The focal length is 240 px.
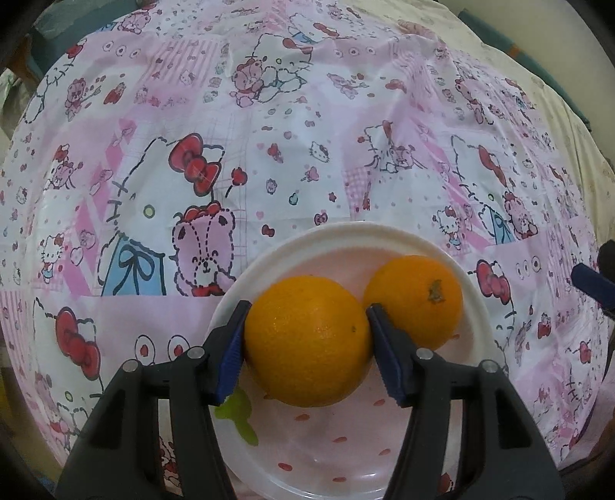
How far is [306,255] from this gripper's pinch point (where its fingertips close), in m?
0.031

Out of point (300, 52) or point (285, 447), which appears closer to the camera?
point (285, 447)

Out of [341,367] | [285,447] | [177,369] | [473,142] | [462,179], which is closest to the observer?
[177,369]

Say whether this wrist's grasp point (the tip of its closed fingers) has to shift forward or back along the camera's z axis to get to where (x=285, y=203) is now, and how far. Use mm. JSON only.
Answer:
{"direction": "forward", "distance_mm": 25}

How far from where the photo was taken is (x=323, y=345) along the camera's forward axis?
0.083 metres

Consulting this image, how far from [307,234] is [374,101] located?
17.6cm

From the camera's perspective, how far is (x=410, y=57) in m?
0.249

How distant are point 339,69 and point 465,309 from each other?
0.286 meters

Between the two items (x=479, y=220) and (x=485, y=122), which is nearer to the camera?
(x=479, y=220)

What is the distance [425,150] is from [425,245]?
0.120 metres

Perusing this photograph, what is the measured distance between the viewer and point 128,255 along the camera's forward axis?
119 millimetres

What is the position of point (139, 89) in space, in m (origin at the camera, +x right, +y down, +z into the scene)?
(-0.179, -0.166, 0.160)

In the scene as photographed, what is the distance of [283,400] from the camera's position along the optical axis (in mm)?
88

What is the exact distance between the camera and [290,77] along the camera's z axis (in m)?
0.202

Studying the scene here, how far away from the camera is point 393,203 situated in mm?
176

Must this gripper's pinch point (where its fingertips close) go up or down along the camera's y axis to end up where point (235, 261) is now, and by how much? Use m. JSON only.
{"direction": "up", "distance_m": 0.026}

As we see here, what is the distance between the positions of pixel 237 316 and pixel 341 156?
0.138 meters

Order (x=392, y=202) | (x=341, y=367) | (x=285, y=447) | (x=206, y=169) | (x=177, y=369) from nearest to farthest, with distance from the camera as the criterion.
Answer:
(x=177, y=369) < (x=341, y=367) < (x=285, y=447) < (x=206, y=169) < (x=392, y=202)

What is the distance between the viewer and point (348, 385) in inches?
3.38

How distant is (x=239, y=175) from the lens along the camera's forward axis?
154mm

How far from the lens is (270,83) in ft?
0.666

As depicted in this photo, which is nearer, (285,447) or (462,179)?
(285,447)

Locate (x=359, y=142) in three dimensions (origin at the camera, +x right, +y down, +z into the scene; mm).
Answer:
(42, -87, 181)

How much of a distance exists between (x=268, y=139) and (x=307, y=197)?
5.5 centimetres

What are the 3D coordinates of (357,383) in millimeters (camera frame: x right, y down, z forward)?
(21, 60, 90)

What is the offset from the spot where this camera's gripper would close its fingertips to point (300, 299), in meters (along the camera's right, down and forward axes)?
(-0.003, -0.014, -0.037)

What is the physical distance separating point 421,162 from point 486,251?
104mm
